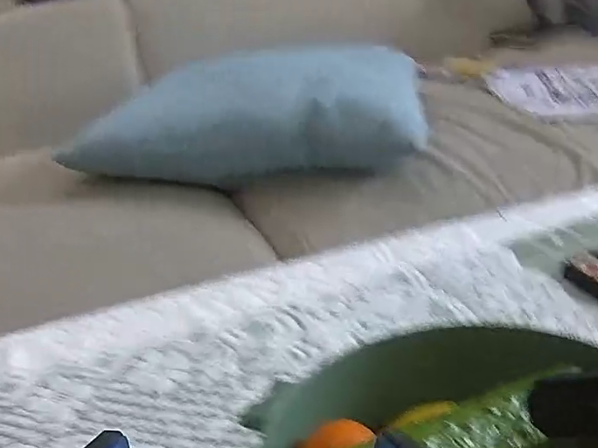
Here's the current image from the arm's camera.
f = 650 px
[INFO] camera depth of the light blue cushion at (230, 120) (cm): 75.5
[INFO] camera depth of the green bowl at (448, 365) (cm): 33.1
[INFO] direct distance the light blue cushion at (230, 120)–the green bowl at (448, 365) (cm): 50.4
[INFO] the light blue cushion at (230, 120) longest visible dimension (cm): 43.9
